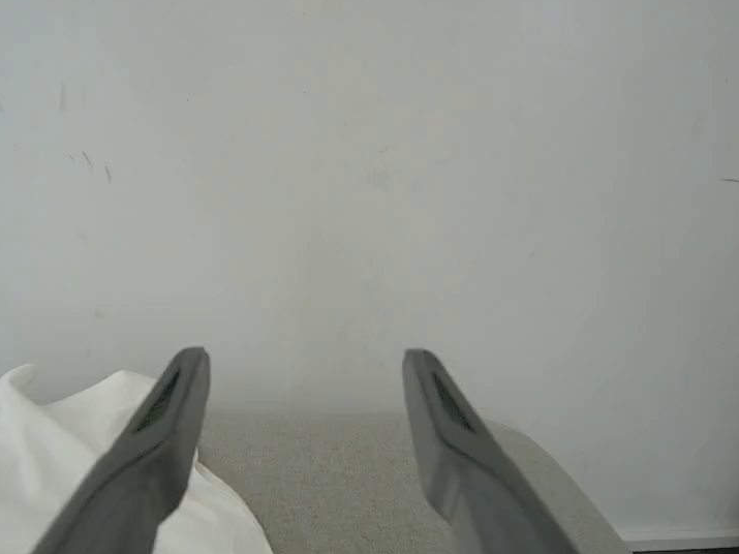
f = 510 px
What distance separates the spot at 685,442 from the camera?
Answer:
approximately 68.9 centimeters
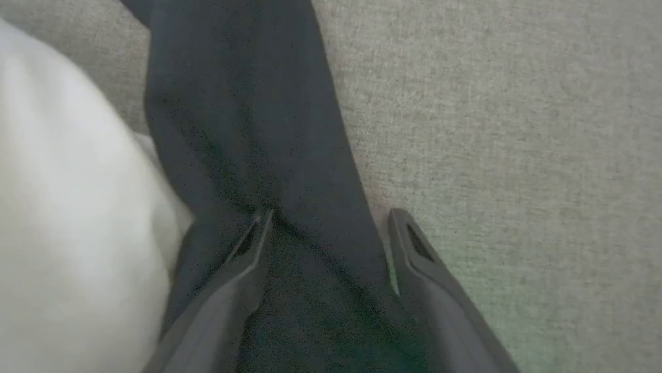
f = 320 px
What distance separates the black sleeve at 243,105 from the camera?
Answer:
approximately 10.0 centimeters
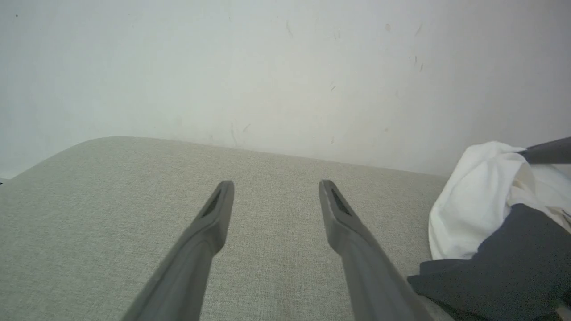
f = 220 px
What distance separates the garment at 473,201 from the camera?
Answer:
approximately 22.5 centimeters
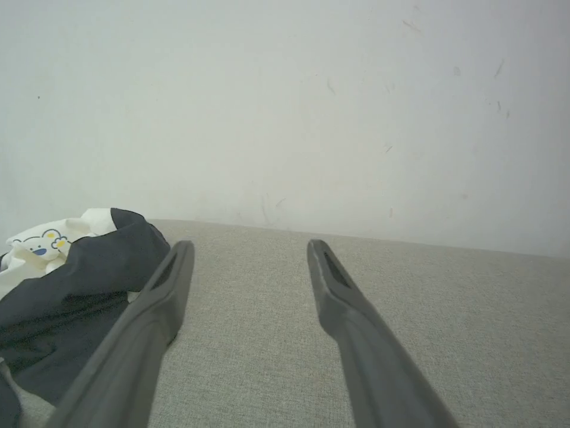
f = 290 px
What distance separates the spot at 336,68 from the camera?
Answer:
approximately 50.1 centimeters
